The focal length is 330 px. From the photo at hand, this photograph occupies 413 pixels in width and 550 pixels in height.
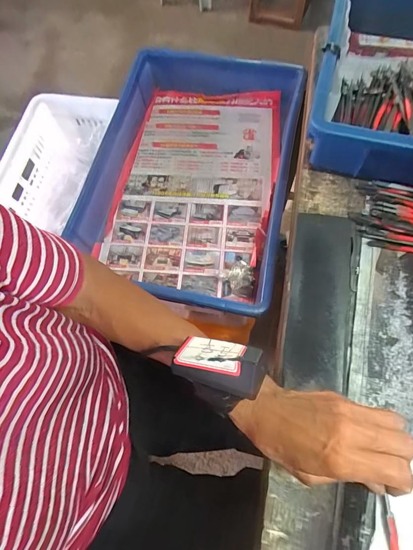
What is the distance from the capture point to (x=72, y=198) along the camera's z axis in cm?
69.9

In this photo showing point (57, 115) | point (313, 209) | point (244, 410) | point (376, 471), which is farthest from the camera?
point (57, 115)

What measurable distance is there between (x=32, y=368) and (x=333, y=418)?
230 millimetres

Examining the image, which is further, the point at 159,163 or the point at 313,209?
the point at 159,163

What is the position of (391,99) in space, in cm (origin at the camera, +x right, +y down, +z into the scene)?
(20.3, -19.2, 35.8)

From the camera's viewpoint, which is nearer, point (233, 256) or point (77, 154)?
point (233, 256)

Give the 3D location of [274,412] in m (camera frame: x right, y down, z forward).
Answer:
(0.052, 0.106, 0.252)

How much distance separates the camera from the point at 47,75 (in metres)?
1.53

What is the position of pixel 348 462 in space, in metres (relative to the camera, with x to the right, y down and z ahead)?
(0.092, 0.122, 0.212)

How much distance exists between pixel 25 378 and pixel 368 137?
374 mm

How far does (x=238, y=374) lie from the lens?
0.23 meters

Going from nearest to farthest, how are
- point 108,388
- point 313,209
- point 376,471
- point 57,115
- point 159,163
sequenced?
point 376,471 < point 108,388 < point 313,209 < point 159,163 < point 57,115

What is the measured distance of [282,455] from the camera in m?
0.24

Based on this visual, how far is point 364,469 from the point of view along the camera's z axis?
0.21 metres

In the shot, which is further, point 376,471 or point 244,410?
point 244,410

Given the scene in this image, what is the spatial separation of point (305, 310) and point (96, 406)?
23.2 cm

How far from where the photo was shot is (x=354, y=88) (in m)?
0.39

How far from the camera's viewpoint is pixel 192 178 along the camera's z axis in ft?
1.74

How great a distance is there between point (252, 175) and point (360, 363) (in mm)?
333

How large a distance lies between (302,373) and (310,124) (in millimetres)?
255

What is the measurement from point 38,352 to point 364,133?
1.165ft

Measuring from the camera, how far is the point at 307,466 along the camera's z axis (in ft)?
0.74

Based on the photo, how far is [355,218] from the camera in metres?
0.37
